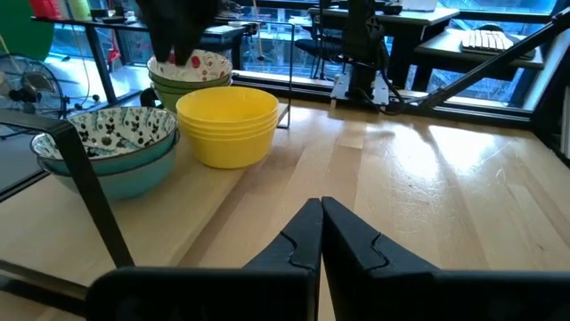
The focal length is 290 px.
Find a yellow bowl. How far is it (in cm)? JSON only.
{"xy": [218, 107], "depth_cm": 37.8}
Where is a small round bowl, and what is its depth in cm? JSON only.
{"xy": [126, 133], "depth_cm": 31.5}
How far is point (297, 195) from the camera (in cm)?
38.1
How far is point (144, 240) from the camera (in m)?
0.243
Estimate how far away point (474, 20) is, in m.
2.639
